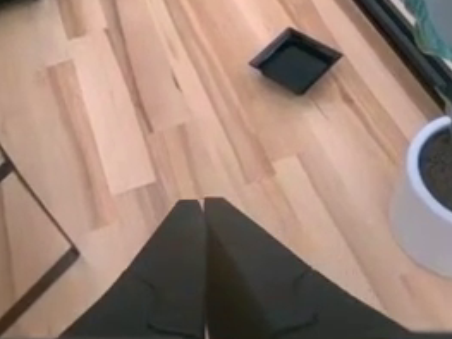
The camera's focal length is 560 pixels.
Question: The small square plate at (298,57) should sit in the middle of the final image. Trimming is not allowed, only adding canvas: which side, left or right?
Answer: right

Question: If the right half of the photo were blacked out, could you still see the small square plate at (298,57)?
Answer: no

